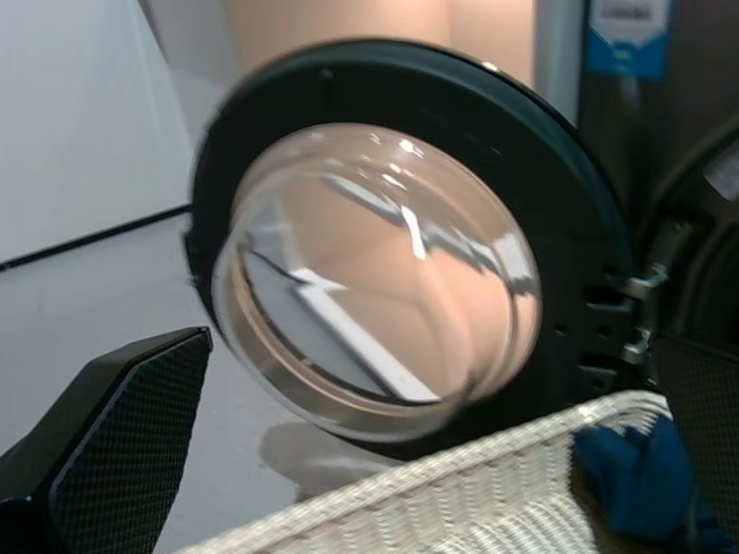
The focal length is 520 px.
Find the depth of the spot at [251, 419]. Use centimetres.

86.7 centimetres

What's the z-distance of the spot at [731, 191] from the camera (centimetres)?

32.1 centimetres

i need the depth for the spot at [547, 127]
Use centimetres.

34.0 centimetres

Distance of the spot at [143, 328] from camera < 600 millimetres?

no

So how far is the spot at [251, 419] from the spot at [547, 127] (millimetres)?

702 millimetres

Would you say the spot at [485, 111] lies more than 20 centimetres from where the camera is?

yes

